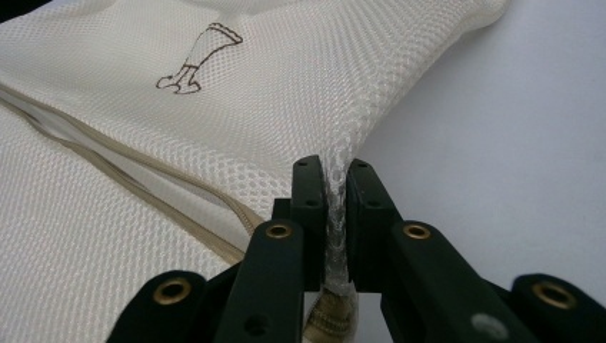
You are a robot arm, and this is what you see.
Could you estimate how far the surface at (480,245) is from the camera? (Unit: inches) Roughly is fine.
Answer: It's roughly 5 inches from the lens.
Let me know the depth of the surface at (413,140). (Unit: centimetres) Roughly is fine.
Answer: Approximately 18 centimetres.
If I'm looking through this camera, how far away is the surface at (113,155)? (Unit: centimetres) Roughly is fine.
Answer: 18 centimetres.
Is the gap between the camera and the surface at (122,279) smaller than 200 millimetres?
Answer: yes
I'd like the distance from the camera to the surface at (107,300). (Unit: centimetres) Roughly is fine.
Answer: About 13 centimetres from the camera.
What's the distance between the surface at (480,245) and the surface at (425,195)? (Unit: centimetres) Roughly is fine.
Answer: Around 3 centimetres, point to point.
